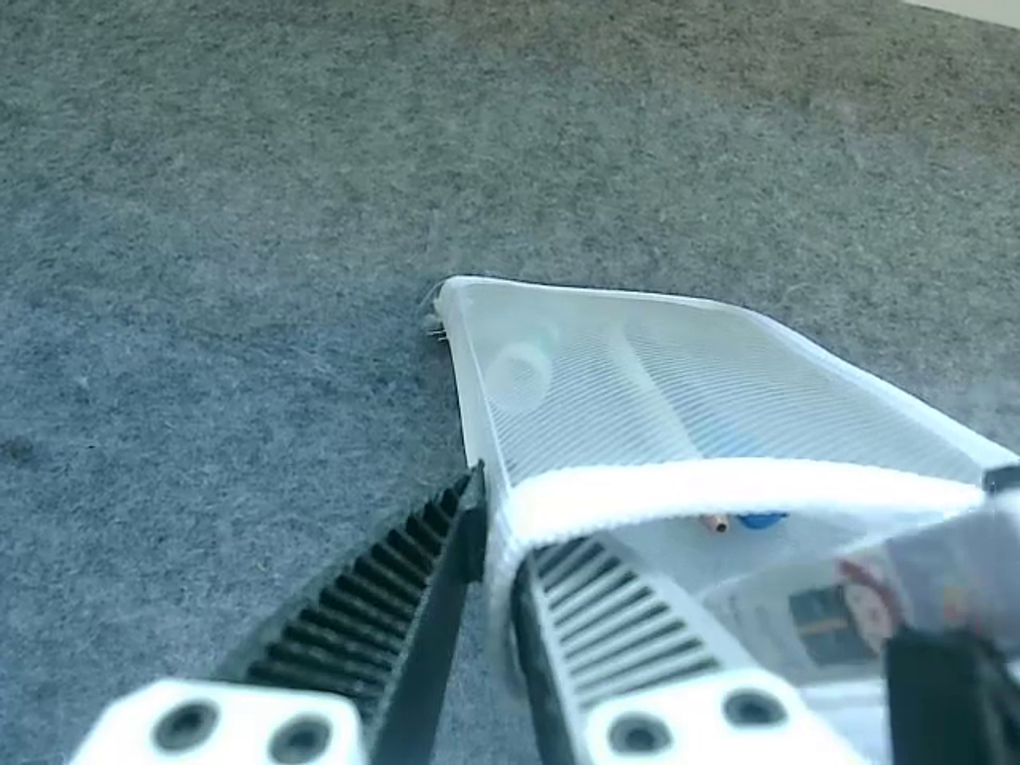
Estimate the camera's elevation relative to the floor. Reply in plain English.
The camera is at 26.2cm.
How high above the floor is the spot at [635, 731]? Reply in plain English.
Its height is 18.1cm.
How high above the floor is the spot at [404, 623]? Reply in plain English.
Its height is 15.8cm.
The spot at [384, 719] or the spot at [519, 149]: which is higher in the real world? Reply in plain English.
It's the spot at [384, 719].
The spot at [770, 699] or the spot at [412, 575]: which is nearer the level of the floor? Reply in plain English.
It's the spot at [412, 575].
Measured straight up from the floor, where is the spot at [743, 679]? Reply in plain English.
Its height is 17.9cm.
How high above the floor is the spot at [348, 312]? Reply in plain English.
Its height is 0.0cm.
